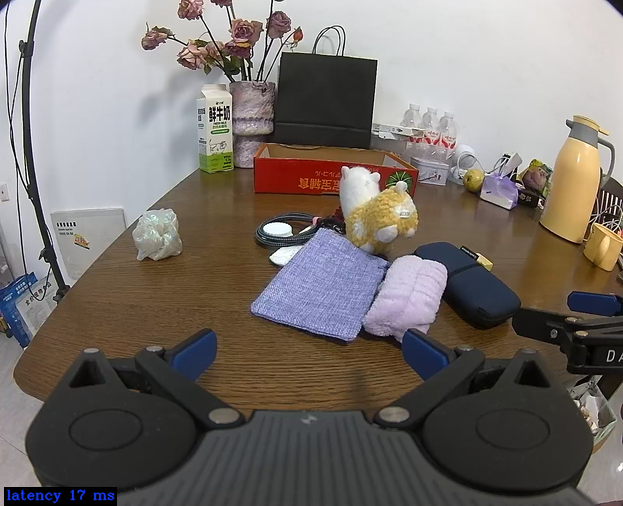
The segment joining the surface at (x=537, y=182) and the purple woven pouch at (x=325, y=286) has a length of 40.1 inches.
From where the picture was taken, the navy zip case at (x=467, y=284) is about 10.4 inches away.
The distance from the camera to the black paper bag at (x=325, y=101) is 26.4 inches.
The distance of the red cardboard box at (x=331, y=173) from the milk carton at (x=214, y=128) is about 13.4 inches.
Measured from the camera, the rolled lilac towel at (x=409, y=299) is 8.5 inches away.
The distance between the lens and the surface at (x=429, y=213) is 20.7 inches.
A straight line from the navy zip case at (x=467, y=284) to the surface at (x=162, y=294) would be 12.1 inches long.
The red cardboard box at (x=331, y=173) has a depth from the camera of 21.0 inches.
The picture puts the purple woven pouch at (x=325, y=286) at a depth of 11.0 inches.
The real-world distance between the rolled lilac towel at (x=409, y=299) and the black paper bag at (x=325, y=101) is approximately 25.0 inches.
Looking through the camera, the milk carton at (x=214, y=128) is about 25.3 inches away.
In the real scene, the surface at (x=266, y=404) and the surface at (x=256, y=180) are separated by 17.4 inches, point to point.
